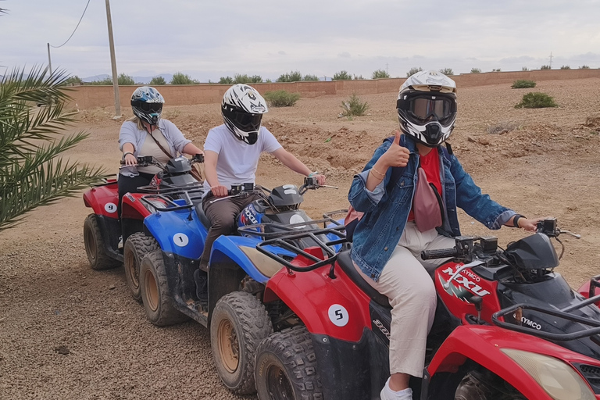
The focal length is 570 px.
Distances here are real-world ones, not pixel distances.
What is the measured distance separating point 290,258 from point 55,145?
3876 mm

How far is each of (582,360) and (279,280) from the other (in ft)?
6.01

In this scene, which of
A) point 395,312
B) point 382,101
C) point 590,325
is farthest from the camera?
point 382,101

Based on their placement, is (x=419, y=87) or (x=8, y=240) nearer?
(x=419, y=87)

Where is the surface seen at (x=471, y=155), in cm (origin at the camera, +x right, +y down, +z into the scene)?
(371, -97, 1228)

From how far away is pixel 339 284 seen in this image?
3.29m

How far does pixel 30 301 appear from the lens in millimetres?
6016

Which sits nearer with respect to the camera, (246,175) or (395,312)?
(395,312)

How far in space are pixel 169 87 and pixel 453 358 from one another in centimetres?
3873

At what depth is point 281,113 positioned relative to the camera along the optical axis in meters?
29.5

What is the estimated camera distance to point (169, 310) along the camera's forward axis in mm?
5066

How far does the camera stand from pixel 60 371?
4.41m

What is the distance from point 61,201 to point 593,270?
31.9ft

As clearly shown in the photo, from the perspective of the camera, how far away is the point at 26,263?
7.48m

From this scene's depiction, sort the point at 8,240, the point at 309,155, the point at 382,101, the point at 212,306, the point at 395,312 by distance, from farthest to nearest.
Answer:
the point at 382,101, the point at 309,155, the point at 8,240, the point at 212,306, the point at 395,312

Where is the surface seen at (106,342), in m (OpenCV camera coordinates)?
(-1.68, 1.24, 4.93)

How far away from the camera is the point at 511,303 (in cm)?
249

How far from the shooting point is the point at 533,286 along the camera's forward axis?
2498 mm

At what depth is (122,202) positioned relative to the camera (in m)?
6.38

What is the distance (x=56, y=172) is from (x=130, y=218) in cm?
93

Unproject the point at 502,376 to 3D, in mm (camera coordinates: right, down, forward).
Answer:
(772, 674, 2160)

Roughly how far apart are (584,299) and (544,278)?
0.67ft

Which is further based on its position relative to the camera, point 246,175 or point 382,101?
point 382,101
